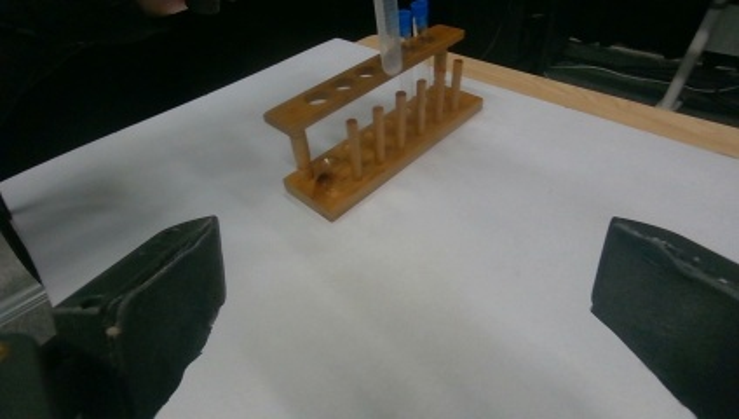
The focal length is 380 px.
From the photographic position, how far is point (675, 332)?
68mm

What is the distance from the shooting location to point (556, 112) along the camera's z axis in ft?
1.401

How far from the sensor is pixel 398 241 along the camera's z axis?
30.8 centimetres

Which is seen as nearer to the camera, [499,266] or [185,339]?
[185,339]

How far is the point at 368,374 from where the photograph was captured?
232 millimetres

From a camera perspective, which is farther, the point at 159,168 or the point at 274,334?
the point at 159,168

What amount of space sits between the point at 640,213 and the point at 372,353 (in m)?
0.247

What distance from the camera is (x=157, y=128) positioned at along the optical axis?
0.474 m

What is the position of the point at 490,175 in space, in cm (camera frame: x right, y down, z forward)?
(11.5, -3.2, 35.8)

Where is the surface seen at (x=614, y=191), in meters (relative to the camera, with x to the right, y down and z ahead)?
(0.215, -0.016, 0.329)

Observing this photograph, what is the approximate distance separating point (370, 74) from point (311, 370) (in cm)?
25.5

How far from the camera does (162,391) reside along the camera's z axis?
0.211 feet

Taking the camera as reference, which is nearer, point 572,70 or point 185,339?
point 185,339

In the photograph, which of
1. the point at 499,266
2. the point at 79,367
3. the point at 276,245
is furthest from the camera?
the point at 276,245

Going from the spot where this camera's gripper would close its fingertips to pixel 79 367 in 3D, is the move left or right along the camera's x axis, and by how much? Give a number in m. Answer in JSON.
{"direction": "left", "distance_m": 0.051}

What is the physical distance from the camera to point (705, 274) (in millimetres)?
63

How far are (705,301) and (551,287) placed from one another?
0.219 meters

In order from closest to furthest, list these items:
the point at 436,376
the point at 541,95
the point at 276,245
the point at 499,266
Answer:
the point at 436,376, the point at 499,266, the point at 276,245, the point at 541,95

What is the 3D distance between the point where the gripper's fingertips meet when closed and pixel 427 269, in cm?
18.1

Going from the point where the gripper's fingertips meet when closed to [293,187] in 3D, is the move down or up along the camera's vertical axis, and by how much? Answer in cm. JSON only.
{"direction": "up", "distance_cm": 2.6}

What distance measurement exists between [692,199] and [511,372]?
0.756ft

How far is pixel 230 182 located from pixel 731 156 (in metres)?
0.505

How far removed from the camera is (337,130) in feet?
1.435

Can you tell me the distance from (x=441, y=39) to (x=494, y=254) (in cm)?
23.1

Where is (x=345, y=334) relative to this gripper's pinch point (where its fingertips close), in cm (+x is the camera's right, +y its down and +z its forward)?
(-2.4, 7.7, 14.0)

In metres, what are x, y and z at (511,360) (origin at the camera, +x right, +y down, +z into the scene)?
(0.087, 0.093, 0.231)

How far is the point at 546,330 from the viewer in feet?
0.796
